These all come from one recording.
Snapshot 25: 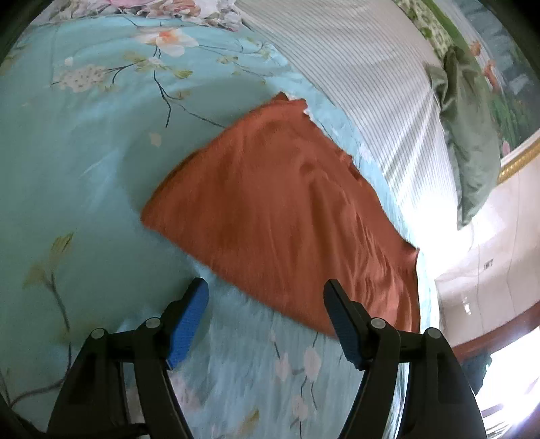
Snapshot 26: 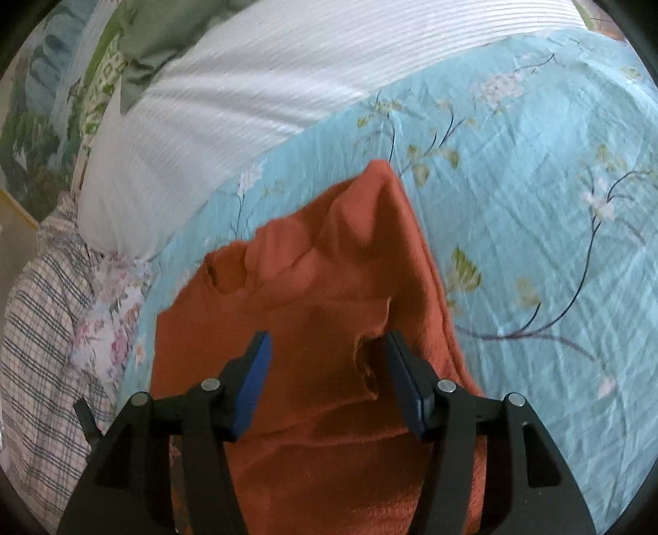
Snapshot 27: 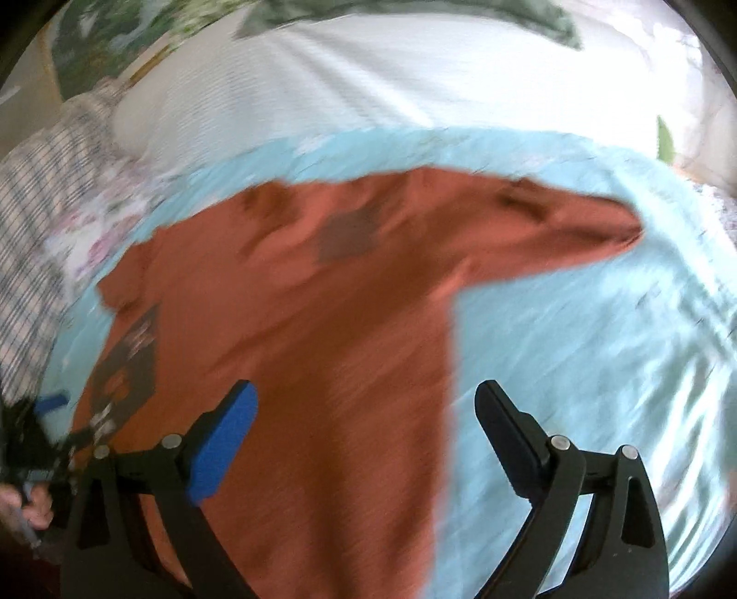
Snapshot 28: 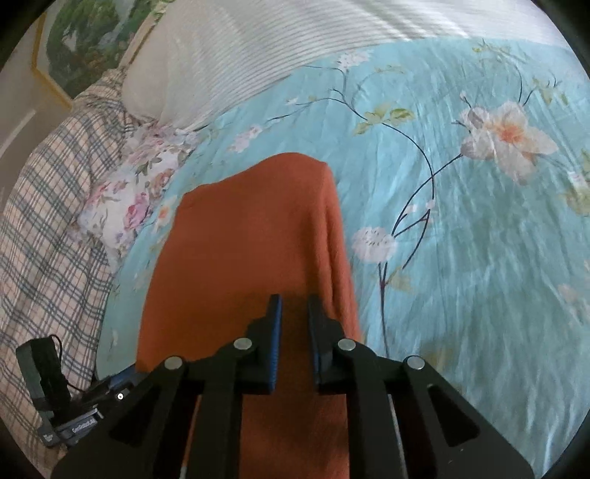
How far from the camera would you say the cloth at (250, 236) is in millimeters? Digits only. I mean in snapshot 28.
179
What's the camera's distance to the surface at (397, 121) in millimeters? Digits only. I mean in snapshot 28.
201
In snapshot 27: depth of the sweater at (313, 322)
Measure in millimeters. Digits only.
237
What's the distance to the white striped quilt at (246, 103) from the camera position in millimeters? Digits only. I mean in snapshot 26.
337
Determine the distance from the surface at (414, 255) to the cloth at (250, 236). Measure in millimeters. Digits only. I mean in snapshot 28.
123
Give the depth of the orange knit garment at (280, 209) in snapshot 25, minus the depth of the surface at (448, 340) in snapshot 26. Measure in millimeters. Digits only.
48
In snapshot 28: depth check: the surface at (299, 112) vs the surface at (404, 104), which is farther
surface at (299, 112)
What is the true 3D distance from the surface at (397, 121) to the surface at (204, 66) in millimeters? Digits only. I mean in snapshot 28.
437
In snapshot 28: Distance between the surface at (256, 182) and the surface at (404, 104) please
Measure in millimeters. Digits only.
193
